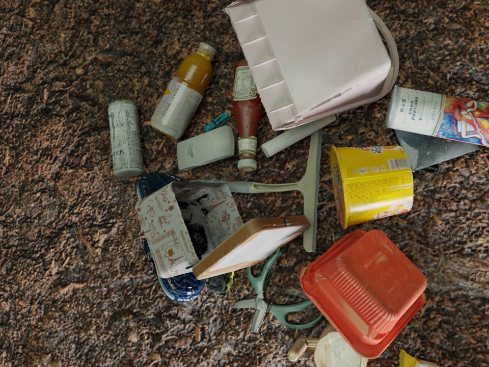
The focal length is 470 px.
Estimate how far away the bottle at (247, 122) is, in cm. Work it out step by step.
Edges: (245, 60), (245, 171)
Real span parallel to the image plane ≈ 20.3 cm
Apparent span = 171 - 60 = 111 px
Depth = focal length · real span / apparent span = 470 · 20.3 / 111 = 86.0 cm
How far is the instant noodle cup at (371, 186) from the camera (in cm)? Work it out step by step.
Edges: (332, 186), (413, 186)
Real span parallel to the image plane ≈ 13.1 cm
Apparent span = 413 - 332 = 81 px
Depth = focal length · real span / apparent span = 470 · 13.1 / 81 = 76.0 cm
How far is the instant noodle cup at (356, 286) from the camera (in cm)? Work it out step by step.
Edges: (330, 247), (402, 329)
Real span parallel to the image plane ≈ 16.6 cm
Apparent span = √((402 - 330)² + (329 - 247)²) = 109 px
Depth = focal length · real span / apparent span = 470 · 16.6 / 109 = 71.6 cm
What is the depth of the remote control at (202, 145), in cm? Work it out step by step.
Edges: (177, 157), (234, 139)
Real span parallel to the image plane ≈ 11.1 cm
Apparent span = √((234 - 177)² + (157 - 139)²) = 60 px
Depth = focal length · real span / apparent span = 470 · 11.1 / 60 = 87.0 cm
